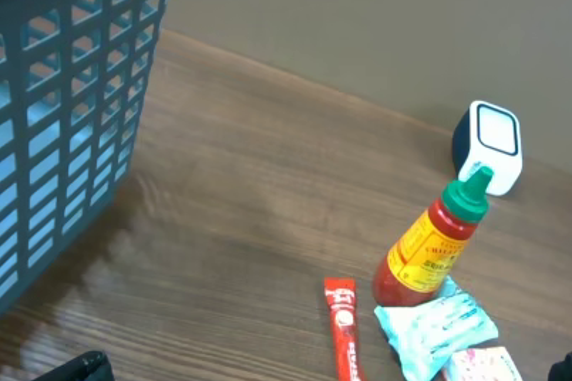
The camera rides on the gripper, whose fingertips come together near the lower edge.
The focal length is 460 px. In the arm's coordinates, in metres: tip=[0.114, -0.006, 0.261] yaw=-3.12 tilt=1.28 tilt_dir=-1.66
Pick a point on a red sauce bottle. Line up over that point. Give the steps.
Red sauce bottle: at (416, 266)
Spot straight below the gripper: below the image
Offset right in the image ≈ 0.155 m
Offset up in the image ≈ 0.236 m
Image right, in the arm's axes = (cos(yaw), sin(yaw)) = (cos(-3.12), sin(-3.12)) = (-1.000, -0.022)
Image up, in the arm's axes = (-sin(yaw), cos(yaw)) = (0.022, -1.000)
Move = offset right × image right + offset up × image up = 0.155 × (-1.000, -0.022) + 0.236 × (0.022, -1.000) = (-0.150, -0.239) m
Target = tip + move = (0.114, -0.006) + (-0.150, -0.239) = (-0.036, -0.245) m
Distance to move = √((-0.150)² + (-0.239)²) = 0.282 m
Already lined up (within 0.02 m)? 0.282 ≥ 0.02, so no
